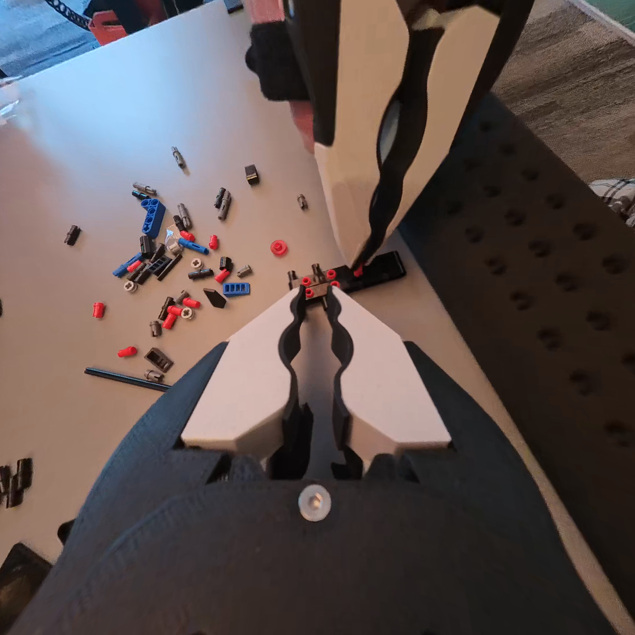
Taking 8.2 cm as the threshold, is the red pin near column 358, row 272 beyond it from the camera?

yep

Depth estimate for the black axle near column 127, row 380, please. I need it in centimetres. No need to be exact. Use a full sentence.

The camera is separated from the black axle near column 127, row 380 by 16 cm.

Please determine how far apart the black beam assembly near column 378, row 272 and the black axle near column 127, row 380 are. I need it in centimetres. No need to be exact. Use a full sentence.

The black beam assembly near column 378, row 272 and the black axle near column 127, row 380 are 17 cm apart.

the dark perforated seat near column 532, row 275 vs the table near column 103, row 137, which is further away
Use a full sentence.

Between the dark perforated seat near column 532, row 275 and the table near column 103, row 137, the greater distance from the camera belongs to the table.

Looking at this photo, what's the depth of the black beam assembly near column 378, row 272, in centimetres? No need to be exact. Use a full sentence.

The camera depth at the black beam assembly near column 378, row 272 is 16 cm.

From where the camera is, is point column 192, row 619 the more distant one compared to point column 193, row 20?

nope

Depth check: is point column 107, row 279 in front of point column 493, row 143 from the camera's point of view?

nope

